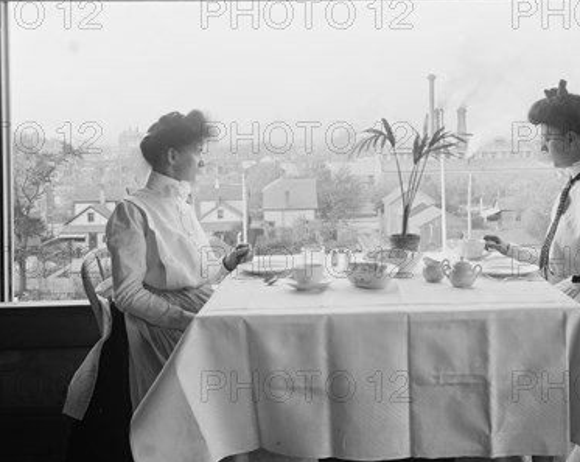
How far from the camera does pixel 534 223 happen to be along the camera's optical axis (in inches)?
137

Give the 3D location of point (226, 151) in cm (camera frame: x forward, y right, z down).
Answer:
(351, -28, -34)

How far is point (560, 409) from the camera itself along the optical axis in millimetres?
2027

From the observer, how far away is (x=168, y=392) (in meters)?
2.04

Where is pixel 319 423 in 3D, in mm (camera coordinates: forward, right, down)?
(2066, 77, 501)

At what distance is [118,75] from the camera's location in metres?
3.54

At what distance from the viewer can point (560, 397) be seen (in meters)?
2.02

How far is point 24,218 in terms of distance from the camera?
357 cm

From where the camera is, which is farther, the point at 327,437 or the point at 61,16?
the point at 61,16

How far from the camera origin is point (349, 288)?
241cm

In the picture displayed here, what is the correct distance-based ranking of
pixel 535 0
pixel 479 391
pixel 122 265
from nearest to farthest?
1. pixel 479 391
2. pixel 122 265
3. pixel 535 0

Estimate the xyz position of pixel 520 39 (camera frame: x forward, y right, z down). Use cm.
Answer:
(342, 100, -83)

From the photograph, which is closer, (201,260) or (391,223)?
(201,260)

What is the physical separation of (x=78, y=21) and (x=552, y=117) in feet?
6.73

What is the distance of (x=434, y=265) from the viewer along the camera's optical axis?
8.21 ft

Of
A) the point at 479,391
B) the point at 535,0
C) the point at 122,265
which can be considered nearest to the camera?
the point at 479,391

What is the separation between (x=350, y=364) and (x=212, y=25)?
1963 mm

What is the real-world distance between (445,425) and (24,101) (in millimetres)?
2424

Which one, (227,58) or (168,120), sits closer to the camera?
(168,120)

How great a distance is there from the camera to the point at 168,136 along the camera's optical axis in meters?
2.63

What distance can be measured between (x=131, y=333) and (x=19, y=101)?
155cm

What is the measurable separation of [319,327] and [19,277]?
76.8 inches

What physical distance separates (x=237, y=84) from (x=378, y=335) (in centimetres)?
177
